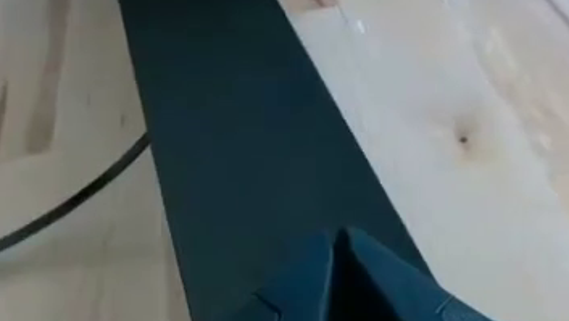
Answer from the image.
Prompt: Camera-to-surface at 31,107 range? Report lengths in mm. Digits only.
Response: 210

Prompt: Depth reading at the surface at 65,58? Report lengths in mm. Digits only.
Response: 226

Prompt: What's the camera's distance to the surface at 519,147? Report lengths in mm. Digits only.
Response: 176

